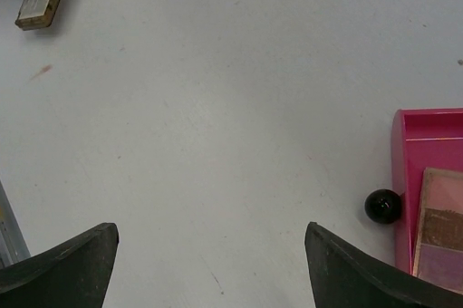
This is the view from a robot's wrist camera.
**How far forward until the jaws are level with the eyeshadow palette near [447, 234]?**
About 0.078 m.

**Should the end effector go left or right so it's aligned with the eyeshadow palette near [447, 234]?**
Right.

